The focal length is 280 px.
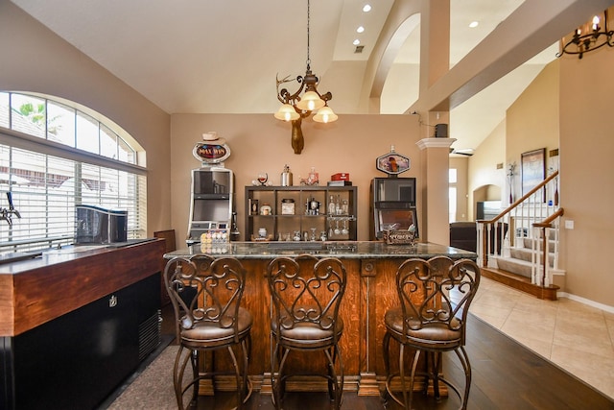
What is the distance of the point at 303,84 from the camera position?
295 centimetres

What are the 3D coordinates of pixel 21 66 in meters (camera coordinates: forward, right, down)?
(2.00, -2.07, -1.00)

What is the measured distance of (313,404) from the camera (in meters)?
1.99

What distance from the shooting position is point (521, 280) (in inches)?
185

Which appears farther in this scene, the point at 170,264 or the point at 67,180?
the point at 67,180

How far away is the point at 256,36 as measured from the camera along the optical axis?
4.05 meters

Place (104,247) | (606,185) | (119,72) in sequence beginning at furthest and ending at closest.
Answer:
1. (606,185)
2. (119,72)
3. (104,247)

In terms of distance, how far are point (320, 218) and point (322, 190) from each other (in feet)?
1.52

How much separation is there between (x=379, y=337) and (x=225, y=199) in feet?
9.34

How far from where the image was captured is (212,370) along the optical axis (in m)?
2.16

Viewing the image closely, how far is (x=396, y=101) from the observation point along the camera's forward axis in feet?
29.7

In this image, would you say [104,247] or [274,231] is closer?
[104,247]

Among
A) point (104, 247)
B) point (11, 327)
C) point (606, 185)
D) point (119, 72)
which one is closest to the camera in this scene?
point (11, 327)

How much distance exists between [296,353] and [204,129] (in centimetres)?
360

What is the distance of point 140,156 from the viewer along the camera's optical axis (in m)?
3.65

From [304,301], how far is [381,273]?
2.09ft

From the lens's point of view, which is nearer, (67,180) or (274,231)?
(67,180)

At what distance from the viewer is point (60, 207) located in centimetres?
245

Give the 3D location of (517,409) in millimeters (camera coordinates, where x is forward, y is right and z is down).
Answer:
(1955, 1493, 1448)

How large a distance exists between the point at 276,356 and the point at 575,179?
5.16 metres

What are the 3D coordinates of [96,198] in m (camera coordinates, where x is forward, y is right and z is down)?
(2.88, -2.20, -0.07)

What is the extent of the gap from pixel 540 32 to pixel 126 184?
178 inches

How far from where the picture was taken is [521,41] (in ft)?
8.21
